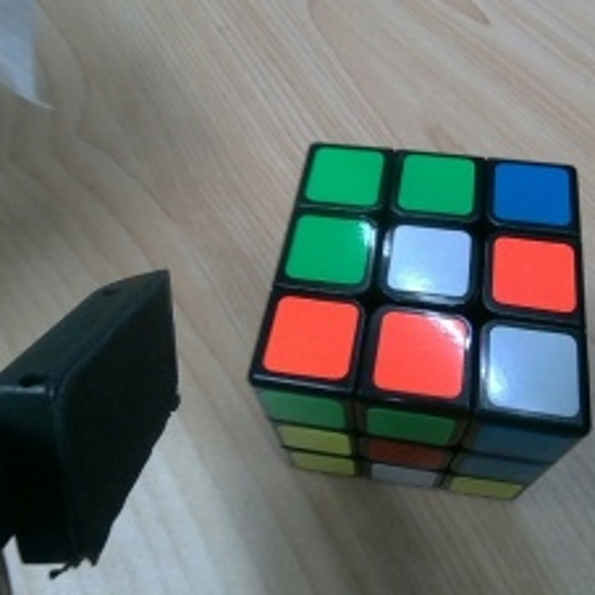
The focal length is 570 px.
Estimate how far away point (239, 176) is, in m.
0.193
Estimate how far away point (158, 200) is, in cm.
19.0
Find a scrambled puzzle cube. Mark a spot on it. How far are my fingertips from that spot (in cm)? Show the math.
Where the fingertips would meet: at (382, 313), depth: about 11.2 cm
Scrambled puzzle cube: at (420, 370), depth: about 9.3 cm
Ahead = object depth - fingertip depth = 9.3 - 11.2 = -1.9 cm
Right of the fingertips: about 0.5 cm
Down from the fingertips: about 0.8 cm
Total distance = sqrt(ahead^2 + right^2 + down^2) = sqrt((-1.9)^2 + 0.5^2 + 0.8^2) = 2.1 cm
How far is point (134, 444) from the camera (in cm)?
7.3
